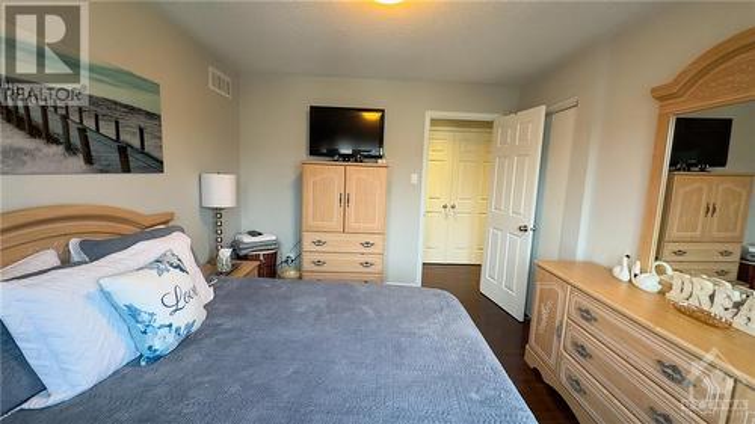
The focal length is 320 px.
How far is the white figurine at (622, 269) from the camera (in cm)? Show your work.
Endpoints: (624, 254), (624, 282)
True size ≈ 16.7 cm
Size in the image = 282 − 254 = 28 px
Distance = focal length × true size ÷ size in the image = 320 × 16.7 ÷ 28 = 190.9 cm
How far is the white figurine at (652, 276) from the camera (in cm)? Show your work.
Endpoints: (631, 273), (672, 273)
True size ≈ 22.8 cm
Size in the image = 672 − 631 = 41 px
Distance = focal length × true size ÷ size in the image = 320 × 22.8 ÷ 41 = 178.0 cm
